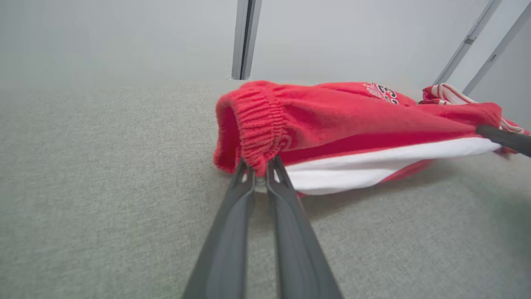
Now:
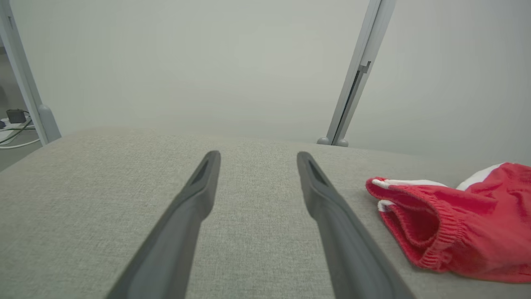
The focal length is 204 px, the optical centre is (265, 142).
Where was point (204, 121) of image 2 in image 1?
[69, 77]
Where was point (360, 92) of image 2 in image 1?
[256, 20]
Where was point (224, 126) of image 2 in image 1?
[101, 79]
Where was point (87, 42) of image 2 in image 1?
out of view
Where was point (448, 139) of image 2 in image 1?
[344, 65]
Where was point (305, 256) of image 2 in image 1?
[153, 204]
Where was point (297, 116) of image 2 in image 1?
[192, 55]
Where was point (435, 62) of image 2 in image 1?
out of view
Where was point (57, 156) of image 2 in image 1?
out of view
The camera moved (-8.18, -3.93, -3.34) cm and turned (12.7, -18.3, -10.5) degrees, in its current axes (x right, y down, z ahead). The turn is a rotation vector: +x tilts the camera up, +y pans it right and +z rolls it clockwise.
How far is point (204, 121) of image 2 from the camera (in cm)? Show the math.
In image 1: (69, 77)
Lens distortion: too large to triangulate
Depth by eye ≈ 69.9 cm
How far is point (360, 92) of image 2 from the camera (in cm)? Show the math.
In image 1: (256, 20)
Lens distortion: small
Corrected for the turn = (256, 20) rotated by (-12.7, 18.3, 10.5) degrees = (338, 77)
Shift in x = 338 - 360 = -22 px
Pixels from centre = 338 - 265 = 73 px
Depth = (focal length · move right - pixels from centre · move ahead) / shift = (204 · (-8.18) - 73 · (-3.34)) / (-22) = (-1668.72 - (-243.82)) / (-22) = -1424.9 / (-22) = 64.8 cm
